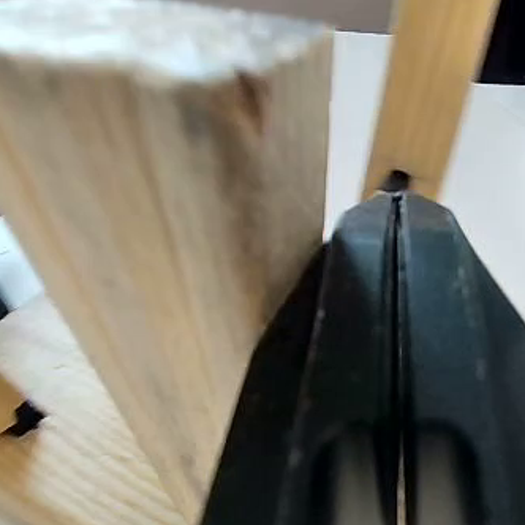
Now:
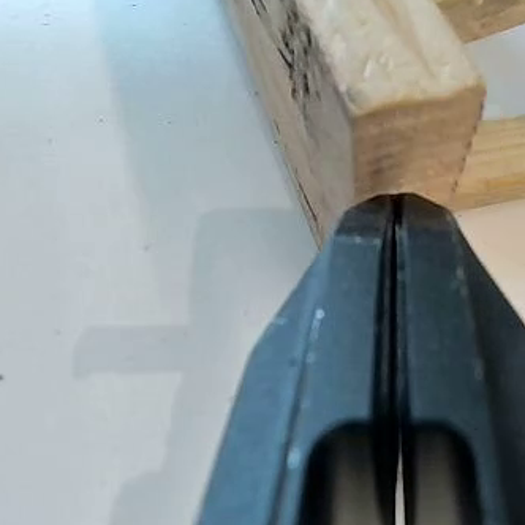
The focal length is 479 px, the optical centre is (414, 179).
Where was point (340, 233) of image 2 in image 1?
on the gripper
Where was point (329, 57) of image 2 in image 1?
moved
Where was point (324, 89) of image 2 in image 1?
moved
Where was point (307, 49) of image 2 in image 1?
moved
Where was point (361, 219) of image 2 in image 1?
on the gripper
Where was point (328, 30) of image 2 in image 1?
moved
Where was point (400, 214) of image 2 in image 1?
on the gripper
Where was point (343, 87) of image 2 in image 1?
moved
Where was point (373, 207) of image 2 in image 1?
on the gripper
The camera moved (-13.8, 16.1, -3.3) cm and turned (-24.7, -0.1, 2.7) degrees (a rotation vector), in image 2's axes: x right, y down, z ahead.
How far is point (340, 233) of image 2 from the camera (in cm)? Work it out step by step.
In image 1: it moves with the camera, so can't triangulate
Depth by eye ≈ 7.4 cm
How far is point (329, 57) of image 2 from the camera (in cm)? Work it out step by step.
In image 1: it moved, so can't triangulate
Depth by eye ≈ 7.9 cm
